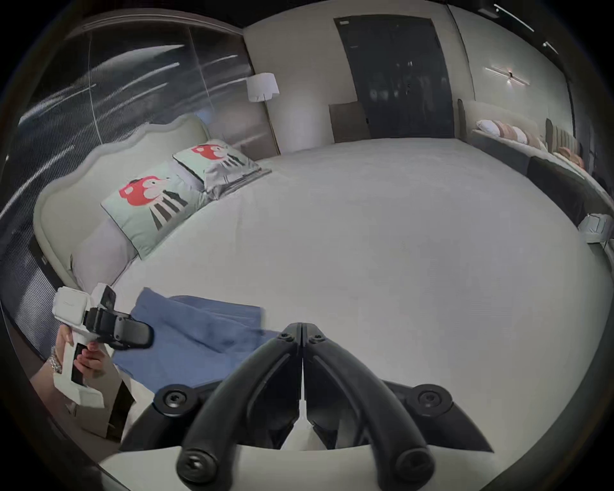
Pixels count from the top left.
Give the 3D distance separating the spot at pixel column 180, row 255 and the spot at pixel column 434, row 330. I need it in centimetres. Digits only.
57.6
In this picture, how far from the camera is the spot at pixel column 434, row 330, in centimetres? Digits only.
15.2
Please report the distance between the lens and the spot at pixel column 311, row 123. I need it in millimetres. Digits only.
2285
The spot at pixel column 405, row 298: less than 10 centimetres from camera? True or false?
False
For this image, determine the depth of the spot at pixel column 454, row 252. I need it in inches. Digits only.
8.7
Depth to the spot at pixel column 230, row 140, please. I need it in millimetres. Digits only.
1654
